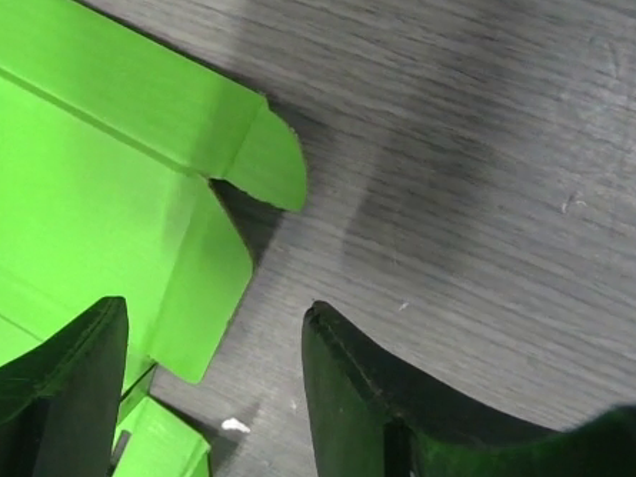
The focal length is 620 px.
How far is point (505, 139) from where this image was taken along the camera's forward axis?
138 mm

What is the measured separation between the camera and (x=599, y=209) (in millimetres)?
141

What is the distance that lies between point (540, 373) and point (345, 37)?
0.098m

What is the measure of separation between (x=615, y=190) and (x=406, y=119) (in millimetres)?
45

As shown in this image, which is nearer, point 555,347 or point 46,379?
point 46,379

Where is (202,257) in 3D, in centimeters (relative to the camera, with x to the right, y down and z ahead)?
(-3.2, 0.5, 16.6)

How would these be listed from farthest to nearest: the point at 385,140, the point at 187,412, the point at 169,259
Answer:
the point at 187,412 → the point at 169,259 → the point at 385,140

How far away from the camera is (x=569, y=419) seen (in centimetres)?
17.3

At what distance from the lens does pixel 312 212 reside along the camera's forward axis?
0.160m

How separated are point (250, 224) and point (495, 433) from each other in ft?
0.342

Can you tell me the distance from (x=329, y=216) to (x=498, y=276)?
43 mm

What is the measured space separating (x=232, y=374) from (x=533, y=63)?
127mm

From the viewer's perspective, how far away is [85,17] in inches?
5.70

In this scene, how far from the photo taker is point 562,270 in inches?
5.95

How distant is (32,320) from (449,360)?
14.2 centimetres

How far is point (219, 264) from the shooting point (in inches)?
6.46

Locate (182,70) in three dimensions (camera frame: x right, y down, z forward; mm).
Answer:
(-33, -40, 145)

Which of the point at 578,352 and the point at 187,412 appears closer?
the point at 578,352

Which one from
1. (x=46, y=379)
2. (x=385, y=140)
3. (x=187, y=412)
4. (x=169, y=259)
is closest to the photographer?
(x=46, y=379)

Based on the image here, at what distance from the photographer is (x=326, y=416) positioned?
11.4 cm

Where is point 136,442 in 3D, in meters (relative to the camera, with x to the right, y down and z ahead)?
(-0.069, 0.077, 0.226)

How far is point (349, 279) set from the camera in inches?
6.61

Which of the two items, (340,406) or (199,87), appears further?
(199,87)
